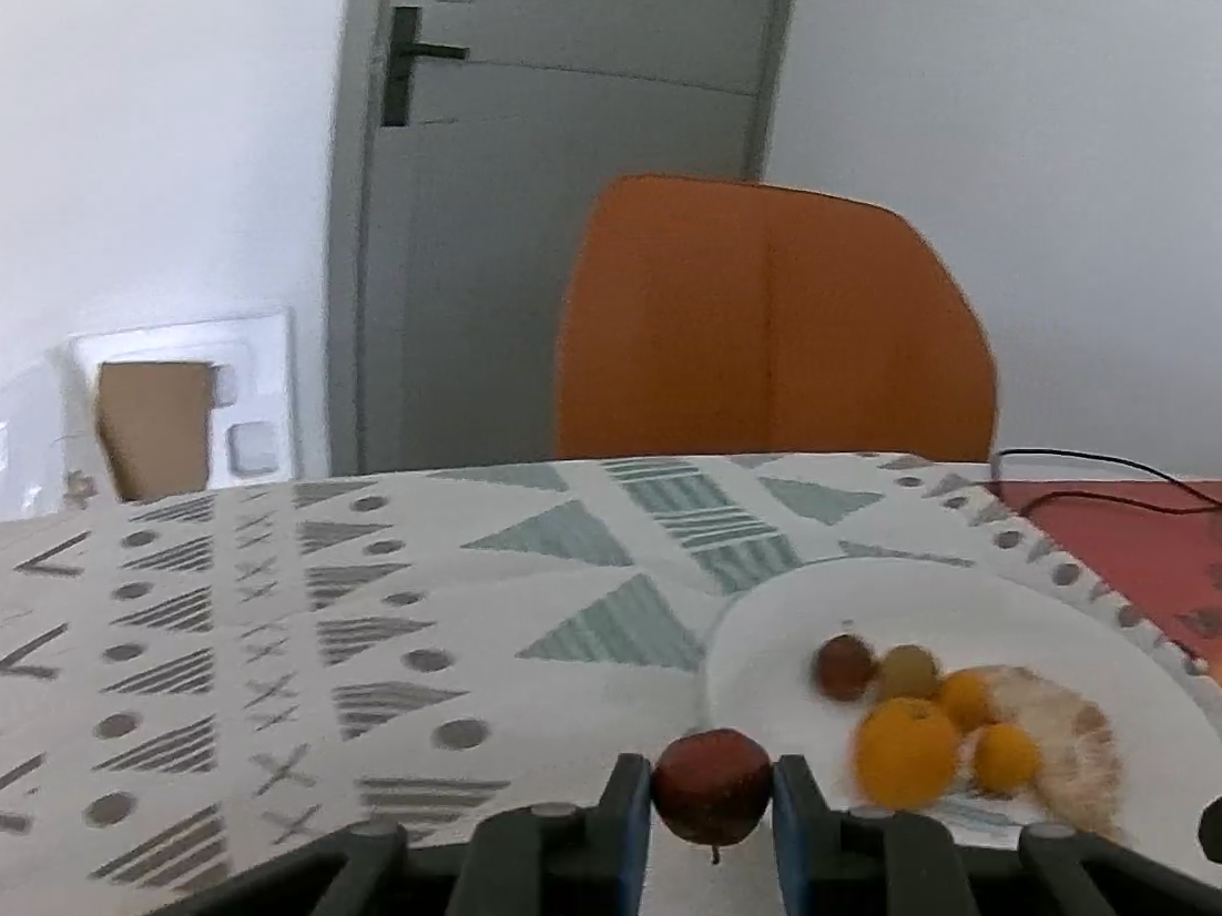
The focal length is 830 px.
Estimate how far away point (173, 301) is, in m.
1.256
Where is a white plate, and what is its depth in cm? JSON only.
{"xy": [1147, 683], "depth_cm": 31.8}
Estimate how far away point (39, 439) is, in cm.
107.1
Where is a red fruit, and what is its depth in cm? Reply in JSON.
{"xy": [844, 667], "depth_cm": 32.1}
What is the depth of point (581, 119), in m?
1.431
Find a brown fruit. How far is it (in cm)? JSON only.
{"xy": [908, 669], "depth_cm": 31.6}
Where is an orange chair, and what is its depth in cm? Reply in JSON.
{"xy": [770, 328], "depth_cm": 79.3}
